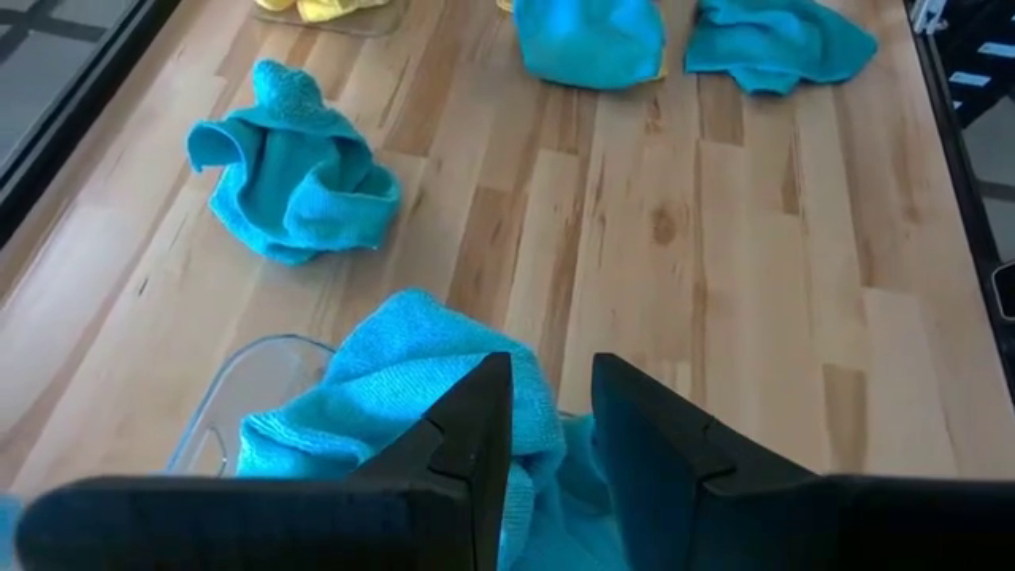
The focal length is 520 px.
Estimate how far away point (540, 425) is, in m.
0.206
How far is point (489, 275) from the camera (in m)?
0.381
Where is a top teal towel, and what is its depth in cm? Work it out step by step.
Location: (590, 40)
Opposite edges: (520, 44), (663, 44)
Size in pixels = 663 - 520 = 143 px
Real size ~ 12.7 cm
Distance from the camera = focal length * real size / size in pixels = 520 * 12.7 / 143 = 46.2 cm
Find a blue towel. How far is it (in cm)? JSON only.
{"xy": [417, 343], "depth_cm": 24.1}
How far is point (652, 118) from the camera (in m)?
0.460
